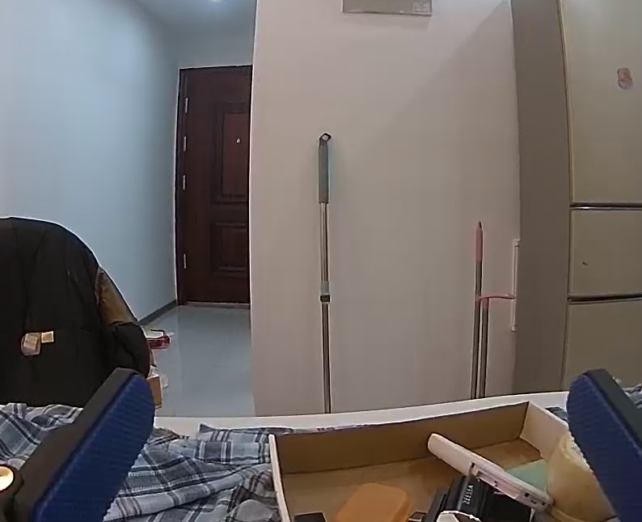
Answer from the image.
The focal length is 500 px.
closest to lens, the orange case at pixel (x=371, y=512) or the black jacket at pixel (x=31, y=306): The orange case.
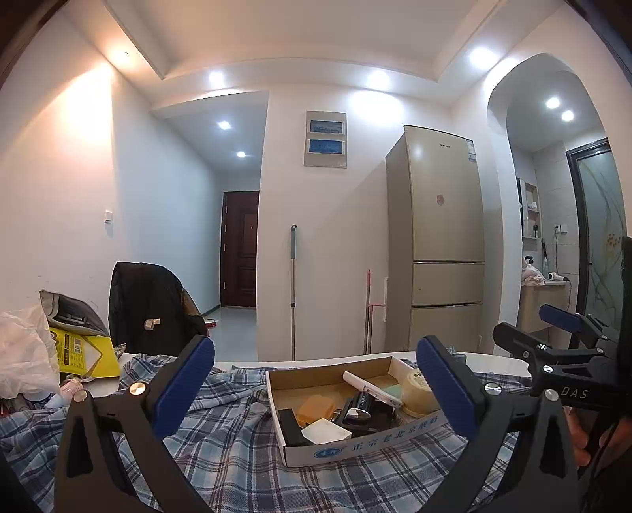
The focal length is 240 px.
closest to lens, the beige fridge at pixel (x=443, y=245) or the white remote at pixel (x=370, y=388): The white remote.
